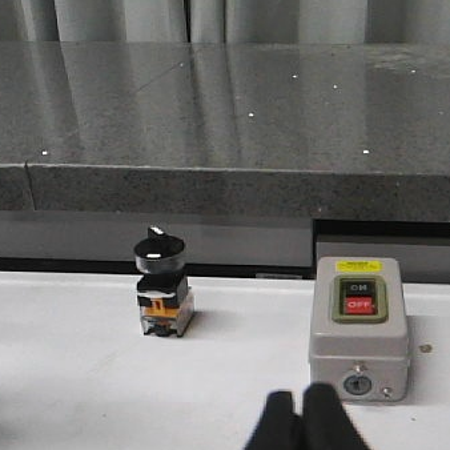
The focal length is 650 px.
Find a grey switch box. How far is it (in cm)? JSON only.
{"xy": [360, 330], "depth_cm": 37.9}
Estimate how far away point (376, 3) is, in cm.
106.8
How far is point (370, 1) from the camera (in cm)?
106.2
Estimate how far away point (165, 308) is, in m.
0.455
